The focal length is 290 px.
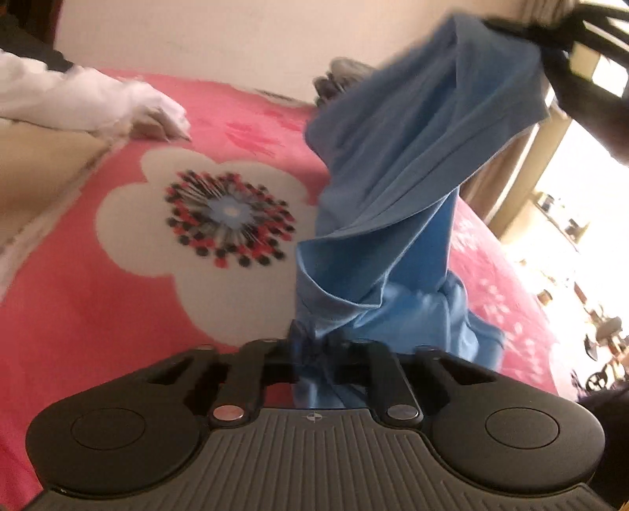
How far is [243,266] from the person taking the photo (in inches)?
8.74

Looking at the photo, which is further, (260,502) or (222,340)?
(222,340)

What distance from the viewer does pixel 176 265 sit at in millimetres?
197

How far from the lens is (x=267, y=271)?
0.227 metres

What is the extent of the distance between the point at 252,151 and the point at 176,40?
1333 millimetres

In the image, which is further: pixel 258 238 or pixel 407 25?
pixel 407 25

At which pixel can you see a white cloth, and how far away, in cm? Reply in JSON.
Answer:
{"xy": [99, 105], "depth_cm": 19.7}

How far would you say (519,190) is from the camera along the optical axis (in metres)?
1.541

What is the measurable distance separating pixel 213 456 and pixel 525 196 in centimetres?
205.6

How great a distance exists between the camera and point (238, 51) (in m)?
1.182

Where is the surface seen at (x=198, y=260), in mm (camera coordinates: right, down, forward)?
(-87, -1, 209)

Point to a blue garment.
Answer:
[405, 184]

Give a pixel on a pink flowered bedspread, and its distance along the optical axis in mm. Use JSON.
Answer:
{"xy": [99, 298], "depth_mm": 151}

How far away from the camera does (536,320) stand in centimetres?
32.3

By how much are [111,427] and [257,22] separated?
1.618 metres

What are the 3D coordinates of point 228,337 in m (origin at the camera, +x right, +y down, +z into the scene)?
(-0.054, 0.047, 0.173)

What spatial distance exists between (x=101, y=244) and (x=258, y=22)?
1484 millimetres

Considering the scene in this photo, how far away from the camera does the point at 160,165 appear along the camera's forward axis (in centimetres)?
27.8

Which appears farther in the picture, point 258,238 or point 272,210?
point 272,210

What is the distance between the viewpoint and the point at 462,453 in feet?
0.156
